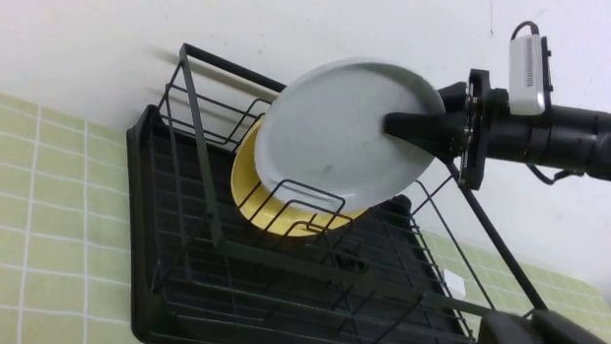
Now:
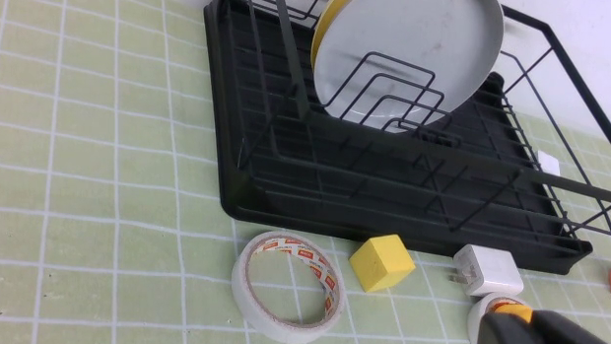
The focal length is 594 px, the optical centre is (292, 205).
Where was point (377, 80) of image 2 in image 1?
[291, 205]
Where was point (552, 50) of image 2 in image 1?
[452, 178]
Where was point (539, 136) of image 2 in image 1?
[445, 254]
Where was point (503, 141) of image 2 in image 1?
[411, 260]
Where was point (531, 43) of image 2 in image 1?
[434, 170]
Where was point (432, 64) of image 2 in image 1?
[342, 191]
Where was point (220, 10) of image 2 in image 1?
[142, 135]
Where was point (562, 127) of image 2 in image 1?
[465, 246]
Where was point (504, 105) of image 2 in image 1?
[412, 226]
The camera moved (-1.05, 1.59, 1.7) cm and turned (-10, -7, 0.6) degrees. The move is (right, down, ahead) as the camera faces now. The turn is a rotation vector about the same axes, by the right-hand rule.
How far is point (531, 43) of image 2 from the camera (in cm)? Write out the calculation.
In image 1: (434, 170)
Lens distortion: small
Corrected for the turn = (434, 170) rotated by (10, 7, -0.6) degrees = (518, 58)
Disparity in y = 58 - 43 = 15 px
Pixels from centre = 58 - 205 = -147 px
Depth = (focal length · move down - pixels from centre · move ahead) / disparity = (594 · 1.59 - (-147) · 1.7) / 15 = (944.46 - (-249.9)) / 15 = 1194.36 / 15 = 79.6 cm
